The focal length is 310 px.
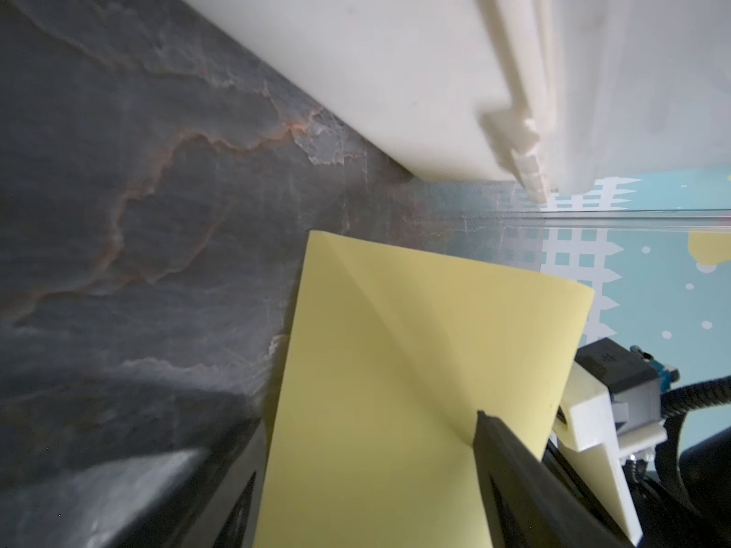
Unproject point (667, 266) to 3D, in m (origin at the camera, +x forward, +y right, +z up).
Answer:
(0.666, 0.655, 0.015)

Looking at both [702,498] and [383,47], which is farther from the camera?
[702,498]

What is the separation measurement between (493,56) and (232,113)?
0.065 metres

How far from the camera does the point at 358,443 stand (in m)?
0.097

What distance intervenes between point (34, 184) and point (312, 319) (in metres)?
0.071

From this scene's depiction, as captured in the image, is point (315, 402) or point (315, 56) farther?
point (315, 402)

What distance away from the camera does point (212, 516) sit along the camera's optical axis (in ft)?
0.228

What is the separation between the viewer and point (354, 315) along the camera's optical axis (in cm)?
10.1

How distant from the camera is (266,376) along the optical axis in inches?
3.90

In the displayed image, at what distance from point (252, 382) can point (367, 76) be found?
0.089 m

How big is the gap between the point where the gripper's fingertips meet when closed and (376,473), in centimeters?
1.1

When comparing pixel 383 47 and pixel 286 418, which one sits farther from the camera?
pixel 286 418

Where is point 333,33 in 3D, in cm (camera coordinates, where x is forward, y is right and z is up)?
(6.7, -0.7, 5.0)

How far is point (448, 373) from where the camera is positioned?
0.096m

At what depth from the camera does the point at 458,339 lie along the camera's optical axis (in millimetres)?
97

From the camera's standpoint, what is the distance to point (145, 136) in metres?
0.066

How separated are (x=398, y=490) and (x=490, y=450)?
32 millimetres

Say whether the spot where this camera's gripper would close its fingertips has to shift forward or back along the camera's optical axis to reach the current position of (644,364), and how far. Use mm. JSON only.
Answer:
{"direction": "forward", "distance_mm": 48}

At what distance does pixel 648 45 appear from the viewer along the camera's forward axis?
5.8 centimetres

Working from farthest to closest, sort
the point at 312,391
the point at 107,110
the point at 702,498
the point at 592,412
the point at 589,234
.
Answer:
1. the point at 589,234
2. the point at 702,498
3. the point at 592,412
4. the point at 312,391
5. the point at 107,110

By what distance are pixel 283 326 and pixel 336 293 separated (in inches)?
0.81

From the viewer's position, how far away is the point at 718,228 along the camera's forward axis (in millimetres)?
619

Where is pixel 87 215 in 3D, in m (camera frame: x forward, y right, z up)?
(0.060, -0.055, 0.011)

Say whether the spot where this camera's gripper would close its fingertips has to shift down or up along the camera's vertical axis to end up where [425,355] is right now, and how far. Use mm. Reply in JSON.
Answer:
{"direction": "up", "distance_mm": 24}

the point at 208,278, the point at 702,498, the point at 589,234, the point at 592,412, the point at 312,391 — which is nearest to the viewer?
the point at 208,278

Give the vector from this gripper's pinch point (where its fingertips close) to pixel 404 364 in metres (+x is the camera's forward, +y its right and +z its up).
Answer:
(0.001, 0.013, 0.021)

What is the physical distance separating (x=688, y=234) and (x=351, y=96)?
2.910 feet
